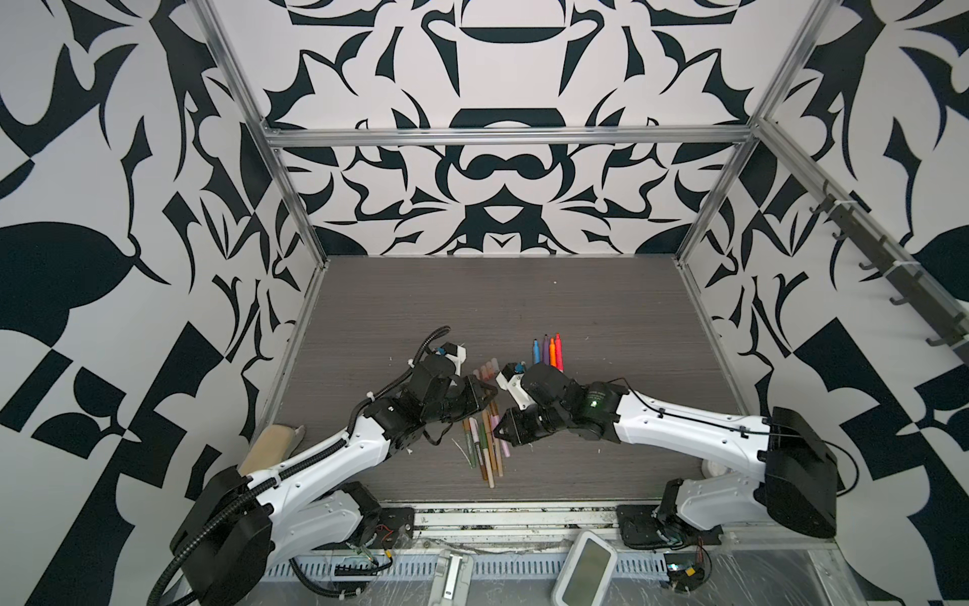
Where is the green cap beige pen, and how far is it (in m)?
(481, 432), 0.864 m
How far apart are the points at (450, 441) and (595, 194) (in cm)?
78.2
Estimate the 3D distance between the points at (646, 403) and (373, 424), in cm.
39.7
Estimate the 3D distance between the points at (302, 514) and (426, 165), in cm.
82.9
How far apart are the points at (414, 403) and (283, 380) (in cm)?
58.9
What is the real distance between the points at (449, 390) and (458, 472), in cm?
24.4
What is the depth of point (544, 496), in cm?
79.2
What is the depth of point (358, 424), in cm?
56.3
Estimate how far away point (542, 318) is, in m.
1.089
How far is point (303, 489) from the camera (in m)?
0.463
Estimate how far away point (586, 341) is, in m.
1.036
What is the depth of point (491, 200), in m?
1.123
